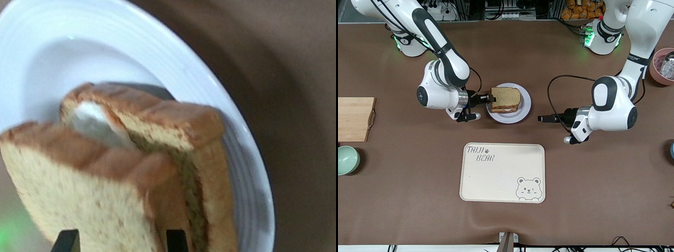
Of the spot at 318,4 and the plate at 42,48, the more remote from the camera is the plate at 42,48.
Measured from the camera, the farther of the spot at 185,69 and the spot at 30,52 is the spot at 30,52.
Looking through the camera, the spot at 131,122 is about 20 cm away.
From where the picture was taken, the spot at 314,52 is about 18 cm away.
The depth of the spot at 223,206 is 19 cm.
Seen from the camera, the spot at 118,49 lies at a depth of 20 cm.
